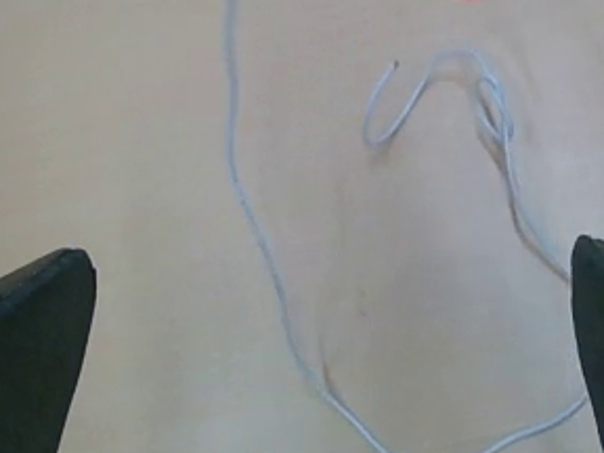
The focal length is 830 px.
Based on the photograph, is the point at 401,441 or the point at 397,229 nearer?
the point at 401,441

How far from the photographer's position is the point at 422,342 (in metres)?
0.283

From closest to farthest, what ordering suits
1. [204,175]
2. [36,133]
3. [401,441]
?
1. [401,441]
2. [204,175]
3. [36,133]

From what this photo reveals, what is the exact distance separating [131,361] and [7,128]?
12.4 cm

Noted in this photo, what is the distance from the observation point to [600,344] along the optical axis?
131 mm

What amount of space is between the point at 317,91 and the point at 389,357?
11.0cm

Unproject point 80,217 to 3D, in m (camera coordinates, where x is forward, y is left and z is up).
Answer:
(0.339, 0.088, 0.004)

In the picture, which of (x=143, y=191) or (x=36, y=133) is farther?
(x=36, y=133)

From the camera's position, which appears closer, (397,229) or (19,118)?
(397,229)

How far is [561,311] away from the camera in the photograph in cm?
27.3

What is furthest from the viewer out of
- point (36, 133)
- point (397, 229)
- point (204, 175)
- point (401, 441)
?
point (36, 133)

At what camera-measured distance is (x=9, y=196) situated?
1.153ft

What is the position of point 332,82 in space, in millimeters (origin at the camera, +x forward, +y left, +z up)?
(328, -12, 57)

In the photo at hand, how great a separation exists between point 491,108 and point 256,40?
0.104 m

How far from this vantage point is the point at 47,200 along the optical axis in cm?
34.6

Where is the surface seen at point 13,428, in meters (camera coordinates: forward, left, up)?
(0.120, 0.040, -0.028)

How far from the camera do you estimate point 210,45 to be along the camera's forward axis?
350 millimetres

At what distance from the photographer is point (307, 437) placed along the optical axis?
0.930ft

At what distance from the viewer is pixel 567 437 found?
26.0cm

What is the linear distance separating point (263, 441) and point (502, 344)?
8.6 cm

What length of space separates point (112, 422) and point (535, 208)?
0.550 ft

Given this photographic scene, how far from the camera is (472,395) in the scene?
273 millimetres

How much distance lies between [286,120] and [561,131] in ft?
0.347
